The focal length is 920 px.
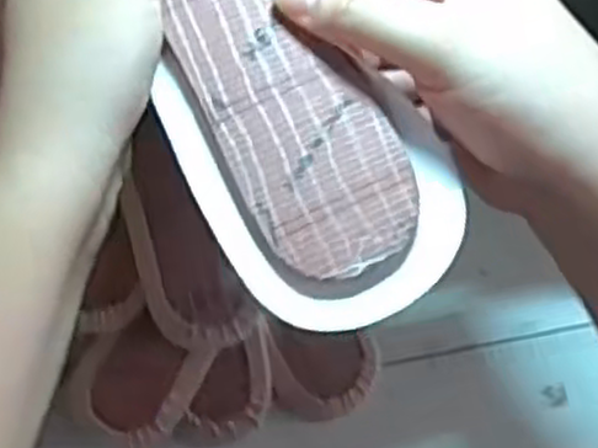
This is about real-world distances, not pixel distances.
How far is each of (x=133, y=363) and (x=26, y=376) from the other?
0.148 m

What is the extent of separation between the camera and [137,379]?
0.441 meters

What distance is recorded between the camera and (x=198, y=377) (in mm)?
453

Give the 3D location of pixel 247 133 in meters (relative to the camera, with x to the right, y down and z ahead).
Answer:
(-0.017, -0.030, 0.299)

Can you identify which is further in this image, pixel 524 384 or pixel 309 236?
pixel 524 384

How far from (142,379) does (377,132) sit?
0.204m

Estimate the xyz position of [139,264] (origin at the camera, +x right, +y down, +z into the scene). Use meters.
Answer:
(-0.074, 0.018, 0.430)

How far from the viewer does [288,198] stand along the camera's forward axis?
293mm

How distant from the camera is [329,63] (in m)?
0.301

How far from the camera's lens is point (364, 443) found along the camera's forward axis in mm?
461

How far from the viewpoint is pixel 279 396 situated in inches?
17.95

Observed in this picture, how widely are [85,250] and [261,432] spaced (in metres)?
0.179

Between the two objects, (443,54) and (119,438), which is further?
(119,438)

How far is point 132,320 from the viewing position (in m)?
0.436

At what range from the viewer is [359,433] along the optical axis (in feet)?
1.511

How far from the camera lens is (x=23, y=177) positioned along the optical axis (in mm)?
281

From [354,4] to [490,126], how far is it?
0.057 m

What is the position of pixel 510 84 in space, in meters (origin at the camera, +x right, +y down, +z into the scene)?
(0.062, -0.041, 0.270)

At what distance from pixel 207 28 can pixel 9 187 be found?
0.083 meters

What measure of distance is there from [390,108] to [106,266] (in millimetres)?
190
